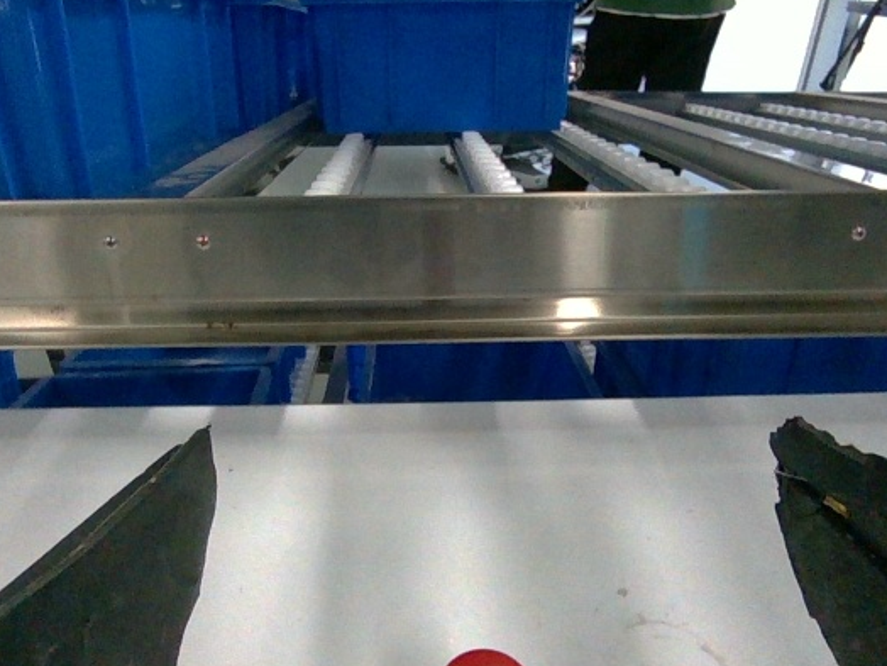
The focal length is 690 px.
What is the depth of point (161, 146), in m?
0.570
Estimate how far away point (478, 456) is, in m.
0.469
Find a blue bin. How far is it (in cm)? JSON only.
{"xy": [390, 78], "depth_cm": 86.9}
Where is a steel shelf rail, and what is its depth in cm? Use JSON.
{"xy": [811, 253], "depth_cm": 42.5}
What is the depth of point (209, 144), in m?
0.706
